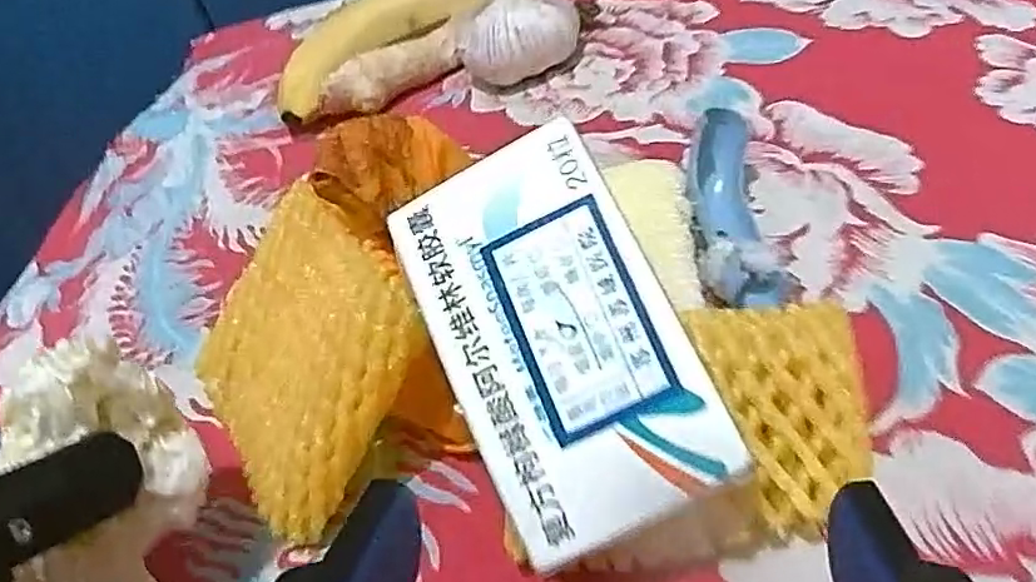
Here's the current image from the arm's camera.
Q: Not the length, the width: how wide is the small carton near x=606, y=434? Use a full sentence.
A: A grasp on the small carton near x=606, y=434 requires a jaw opening of about 49 mm.
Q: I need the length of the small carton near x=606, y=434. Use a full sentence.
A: The estimated length of the small carton near x=606, y=434 is 98 mm.
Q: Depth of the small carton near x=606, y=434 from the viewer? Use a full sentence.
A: The small carton near x=606, y=434 lies at roughly 152 mm from the camera.
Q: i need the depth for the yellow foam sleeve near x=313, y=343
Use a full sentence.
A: Judging by eye, the yellow foam sleeve near x=313, y=343 is 190 mm from the camera.
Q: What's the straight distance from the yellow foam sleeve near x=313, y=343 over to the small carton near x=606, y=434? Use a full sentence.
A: A string stretched from the yellow foam sleeve near x=313, y=343 to the small carton near x=606, y=434 would measure 88 mm.
